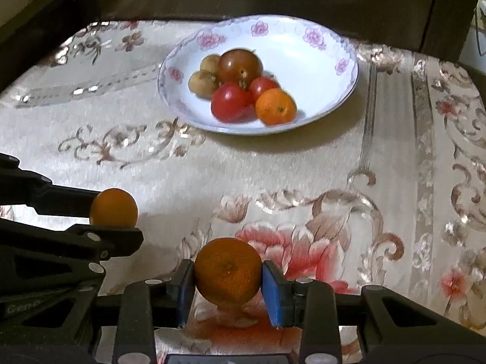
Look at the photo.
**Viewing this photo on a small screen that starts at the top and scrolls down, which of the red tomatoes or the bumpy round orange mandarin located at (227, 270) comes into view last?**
The bumpy round orange mandarin

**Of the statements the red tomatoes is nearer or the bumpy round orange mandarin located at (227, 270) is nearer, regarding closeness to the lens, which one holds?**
The bumpy round orange mandarin is nearer

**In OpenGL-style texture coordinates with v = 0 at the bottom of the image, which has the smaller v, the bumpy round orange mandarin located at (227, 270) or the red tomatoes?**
The bumpy round orange mandarin

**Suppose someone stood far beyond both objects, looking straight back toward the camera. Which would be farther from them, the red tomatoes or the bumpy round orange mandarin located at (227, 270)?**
The bumpy round orange mandarin

